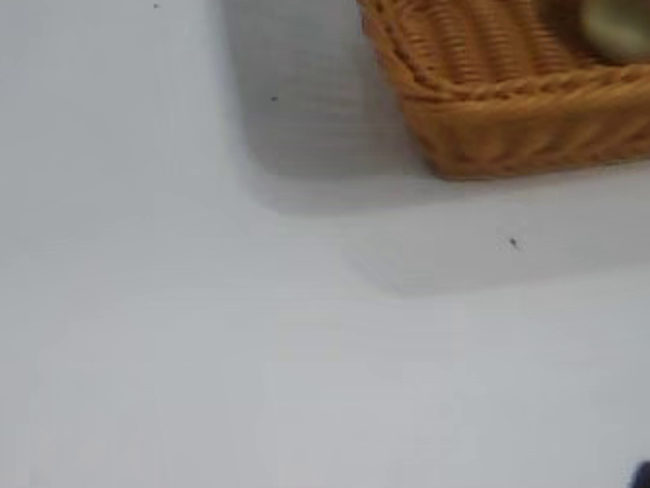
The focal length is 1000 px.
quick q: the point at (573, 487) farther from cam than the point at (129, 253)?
No.
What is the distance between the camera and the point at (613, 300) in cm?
Close to 42.2 cm.
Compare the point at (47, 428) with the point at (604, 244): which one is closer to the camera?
the point at (47, 428)
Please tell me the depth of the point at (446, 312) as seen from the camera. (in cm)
The depth is 41.7 cm.
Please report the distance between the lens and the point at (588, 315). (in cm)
The point at (588, 315) sits about 41.7 cm away.
